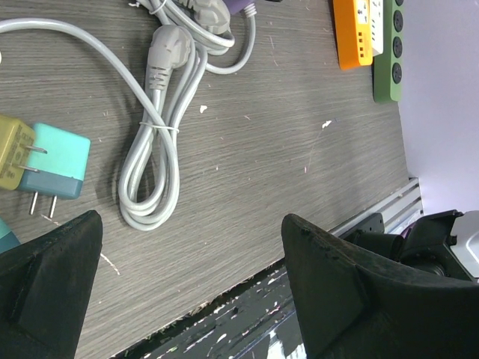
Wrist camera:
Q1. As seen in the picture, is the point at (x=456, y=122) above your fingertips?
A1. yes

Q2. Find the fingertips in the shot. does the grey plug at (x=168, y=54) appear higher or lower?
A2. higher

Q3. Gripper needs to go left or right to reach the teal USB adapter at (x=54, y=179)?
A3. left

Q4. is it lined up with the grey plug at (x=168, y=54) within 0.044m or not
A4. yes

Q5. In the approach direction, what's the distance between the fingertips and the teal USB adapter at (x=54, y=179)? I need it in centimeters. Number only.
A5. 6

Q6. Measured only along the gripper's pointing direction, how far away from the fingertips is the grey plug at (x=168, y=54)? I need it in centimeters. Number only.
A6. 16

